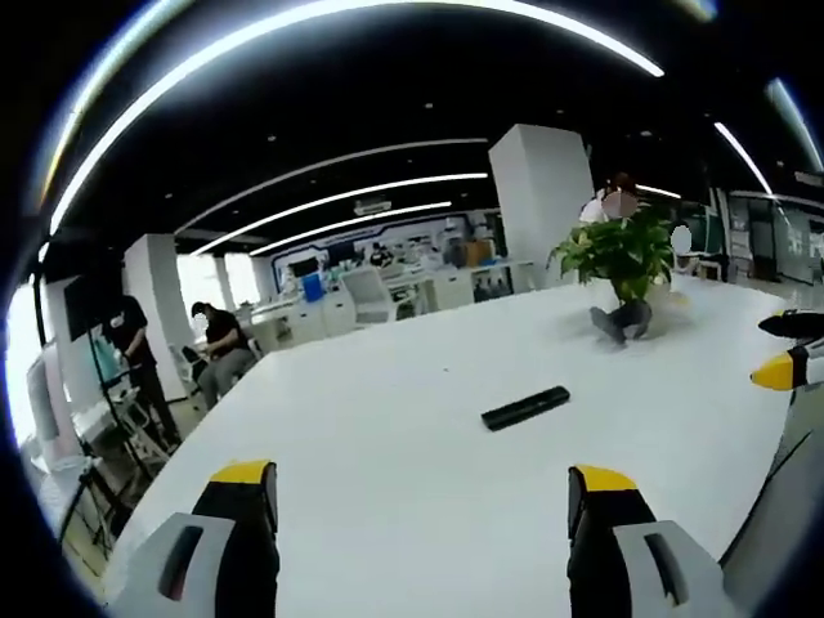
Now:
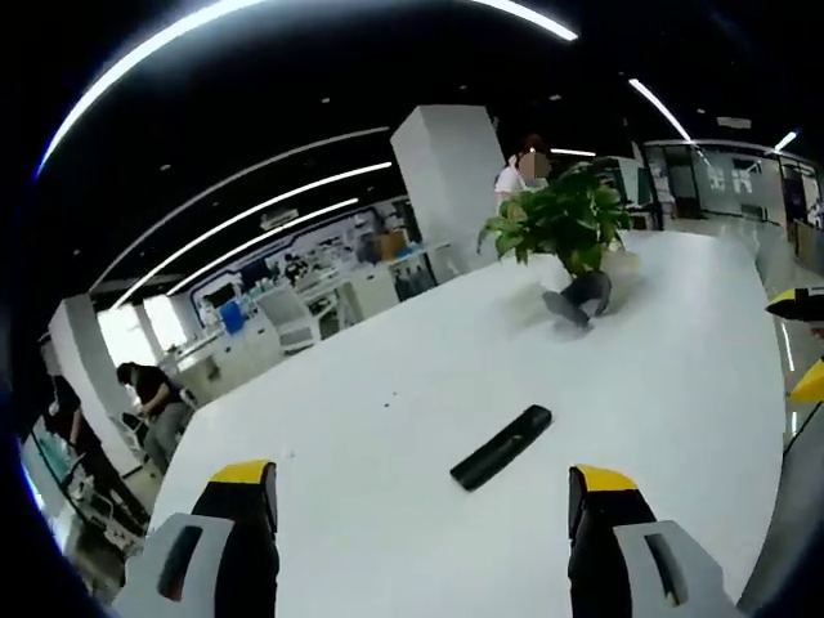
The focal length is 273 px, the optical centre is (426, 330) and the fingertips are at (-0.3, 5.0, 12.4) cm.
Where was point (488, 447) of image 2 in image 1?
[514, 406]
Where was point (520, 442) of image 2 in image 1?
[540, 407]
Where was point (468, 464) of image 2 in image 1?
[496, 413]
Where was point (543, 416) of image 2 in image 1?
[563, 395]
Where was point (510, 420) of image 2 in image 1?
[537, 392]
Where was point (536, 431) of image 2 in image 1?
[553, 403]
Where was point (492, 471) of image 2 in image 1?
[514, 421]
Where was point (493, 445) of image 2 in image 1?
[518, 405]
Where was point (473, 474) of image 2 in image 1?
[497, 419]
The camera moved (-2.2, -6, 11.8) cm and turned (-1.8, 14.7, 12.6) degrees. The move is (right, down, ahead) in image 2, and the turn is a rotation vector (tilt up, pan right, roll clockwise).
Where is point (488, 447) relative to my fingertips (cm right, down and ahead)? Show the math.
In image 1: (514, 406)
Lens distortion: too large to triangulate
Depth ≈ 30.8 cm
Right of the camera ≈ 7.7 cm
Down from the camera ≈ 14.4 cm
Offset = (right, down, depth) - fingertips = (7.7, 14.4, 30.8) - (-0.3, 5.0, 12.4) = (8.0, 9.4, 18.4) cm
If I closed now, would that point be between the fingertips? no
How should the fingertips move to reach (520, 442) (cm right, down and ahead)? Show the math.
In image 1: (540, 407)
Lens distortion: too large to triangulate
Depth ≈ 30.0 cm
Right of the camera ≈ 11.6 cm
Down from the camera ≈ 13.7 cm
Offset = (right, down, depth) - fingertips = (11.6, 13.7, 30.0) - (-0.3, 5.0, 12.4) = (11.9, 8.7, 17.6) cm
If I closed now, would that point be between the fingertips? no
